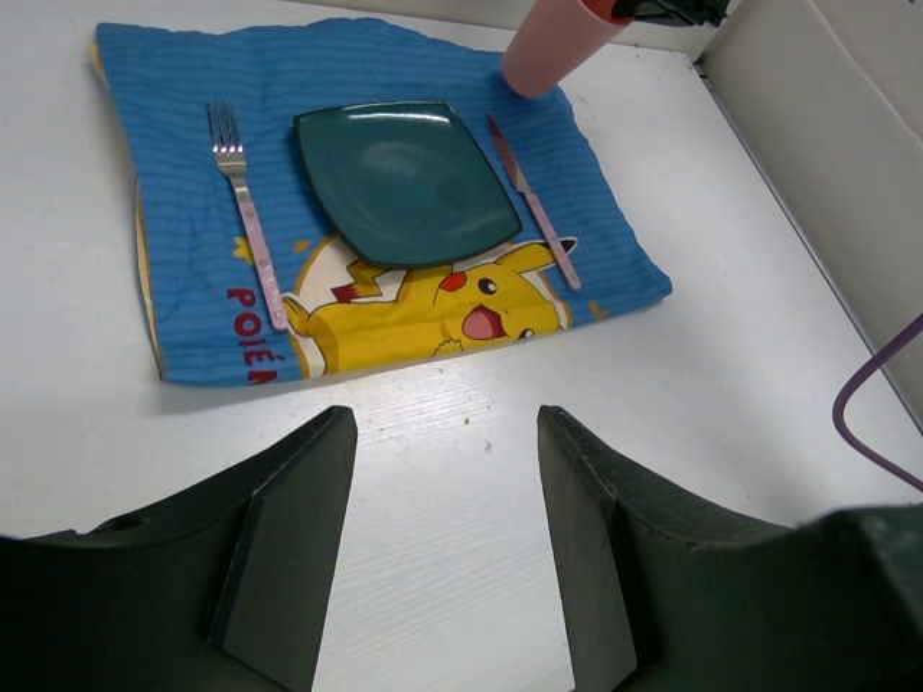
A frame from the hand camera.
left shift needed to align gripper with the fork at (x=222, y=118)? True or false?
true
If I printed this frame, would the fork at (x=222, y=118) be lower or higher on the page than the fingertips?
higher
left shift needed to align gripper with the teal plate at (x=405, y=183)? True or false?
true
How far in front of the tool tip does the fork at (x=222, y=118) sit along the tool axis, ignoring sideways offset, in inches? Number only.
14.6
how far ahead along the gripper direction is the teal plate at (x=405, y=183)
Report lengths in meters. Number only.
0.366
